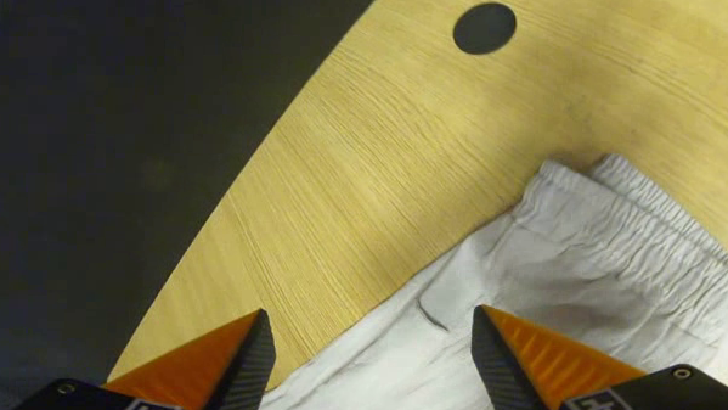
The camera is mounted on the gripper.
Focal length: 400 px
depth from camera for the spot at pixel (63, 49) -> 19cm
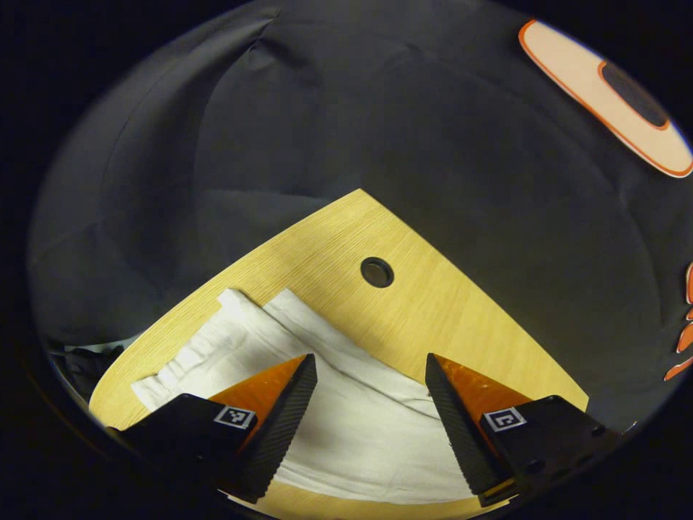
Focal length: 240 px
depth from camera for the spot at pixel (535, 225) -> 26cm
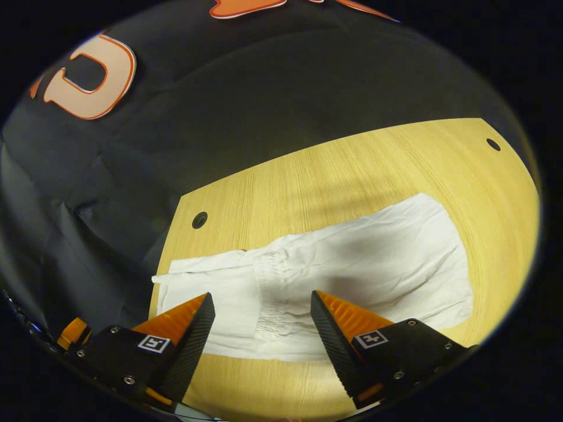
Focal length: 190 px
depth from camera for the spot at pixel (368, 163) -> 36cm
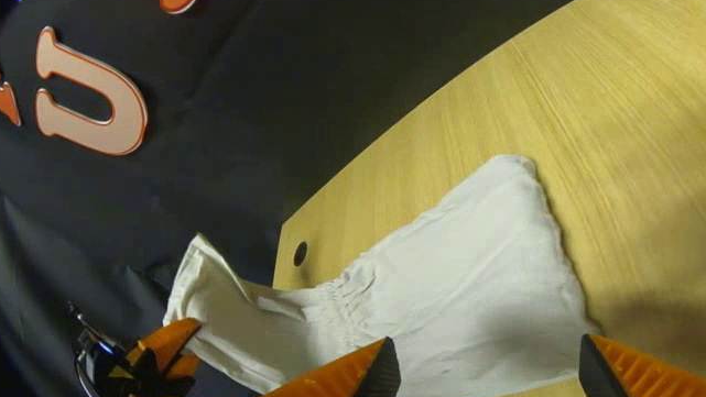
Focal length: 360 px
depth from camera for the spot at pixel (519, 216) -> 24cm
